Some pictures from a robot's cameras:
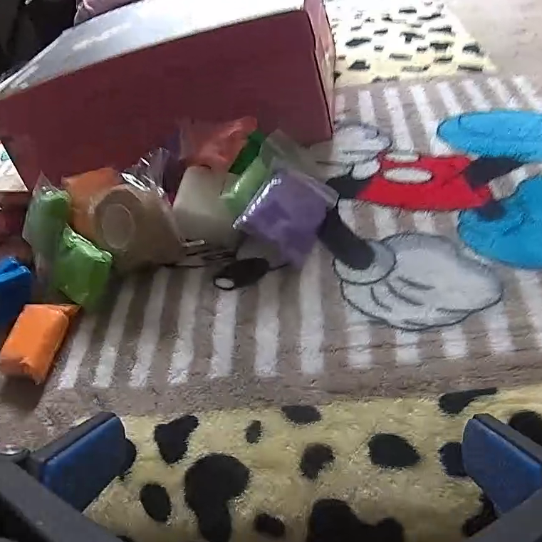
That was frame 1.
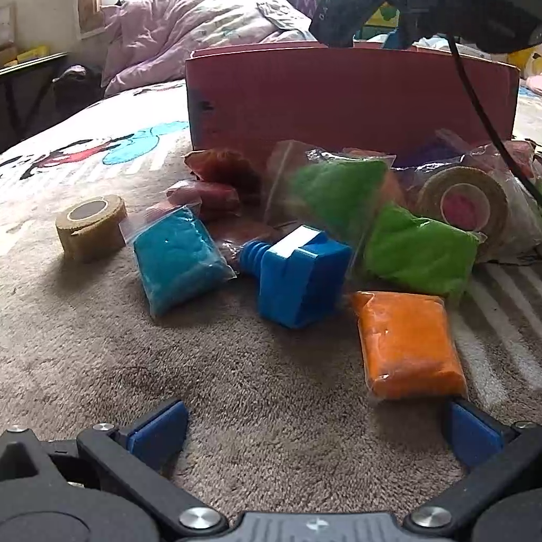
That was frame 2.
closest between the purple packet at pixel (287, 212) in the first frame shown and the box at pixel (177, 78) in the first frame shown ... the purple packet
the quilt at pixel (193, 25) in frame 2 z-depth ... 965 millimetres
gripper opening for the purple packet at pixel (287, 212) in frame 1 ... 43 millimetres
